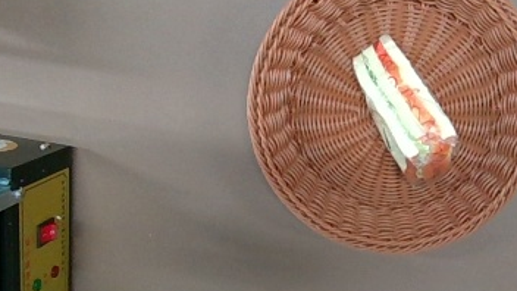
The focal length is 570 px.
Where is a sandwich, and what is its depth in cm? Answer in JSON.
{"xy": [406, 110], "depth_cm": 51.3}
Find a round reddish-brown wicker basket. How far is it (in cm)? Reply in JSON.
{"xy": [309, 168], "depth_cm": 62.0}
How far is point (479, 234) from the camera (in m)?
0.649
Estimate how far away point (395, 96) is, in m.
0.526
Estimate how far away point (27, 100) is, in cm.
63.8
